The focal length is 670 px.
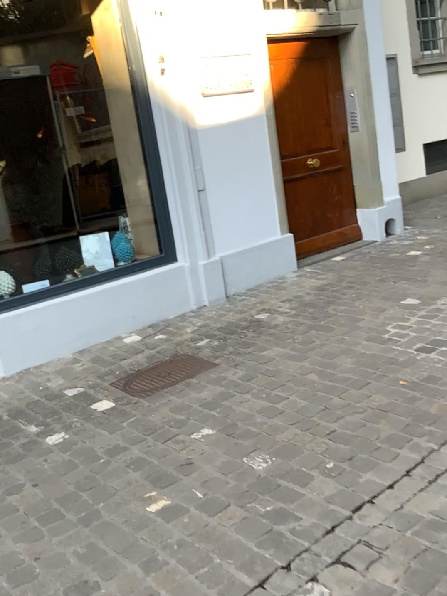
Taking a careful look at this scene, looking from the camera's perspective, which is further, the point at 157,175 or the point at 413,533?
the point at 157,175

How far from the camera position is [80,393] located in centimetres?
347

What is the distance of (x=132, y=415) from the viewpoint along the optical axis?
10.3 feet

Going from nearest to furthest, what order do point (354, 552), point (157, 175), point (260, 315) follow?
point (354, 552) → point (260, 315) → point (157, 175)

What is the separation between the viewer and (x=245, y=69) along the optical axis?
15.8ft

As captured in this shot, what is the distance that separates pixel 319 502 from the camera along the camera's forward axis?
2.27m

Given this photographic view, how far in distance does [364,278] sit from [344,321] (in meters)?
0.85

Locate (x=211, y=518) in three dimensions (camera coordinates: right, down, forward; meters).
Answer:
(-0.04, 0.73, 2.28)

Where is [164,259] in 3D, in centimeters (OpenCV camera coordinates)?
(-42, -27, 473)

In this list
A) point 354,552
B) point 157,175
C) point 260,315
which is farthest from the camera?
point 157,175

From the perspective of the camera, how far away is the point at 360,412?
2836 mm

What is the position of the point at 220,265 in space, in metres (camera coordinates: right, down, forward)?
(-0.02, -0.23, 4.79)

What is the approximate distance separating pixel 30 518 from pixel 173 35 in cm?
326

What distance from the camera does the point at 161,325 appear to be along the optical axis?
447cm

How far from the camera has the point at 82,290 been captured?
425 cm

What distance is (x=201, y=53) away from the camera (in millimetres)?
4540

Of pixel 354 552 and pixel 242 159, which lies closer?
pixel 354 552

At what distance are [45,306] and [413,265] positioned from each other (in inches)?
99.9

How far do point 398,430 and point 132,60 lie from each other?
3.26 m

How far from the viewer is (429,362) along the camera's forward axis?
10.5ft

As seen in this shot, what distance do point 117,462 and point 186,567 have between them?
29.8 inches

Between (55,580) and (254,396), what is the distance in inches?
52.2
